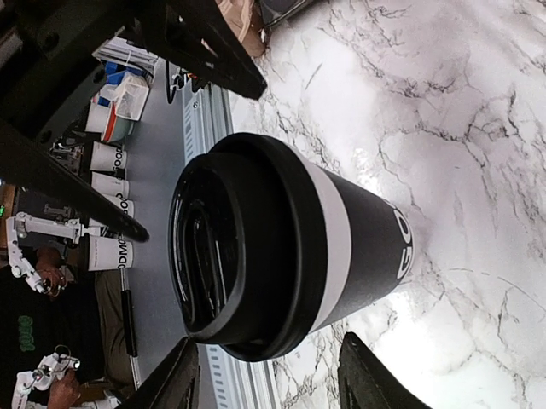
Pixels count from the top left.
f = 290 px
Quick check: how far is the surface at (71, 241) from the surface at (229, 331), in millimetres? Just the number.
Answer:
1074
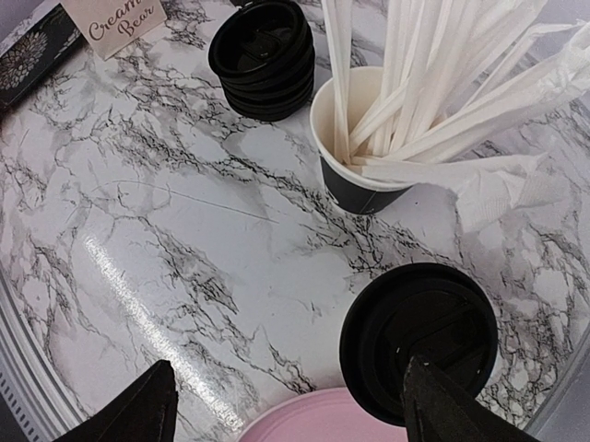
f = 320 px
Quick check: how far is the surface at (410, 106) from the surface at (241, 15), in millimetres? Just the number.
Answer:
185
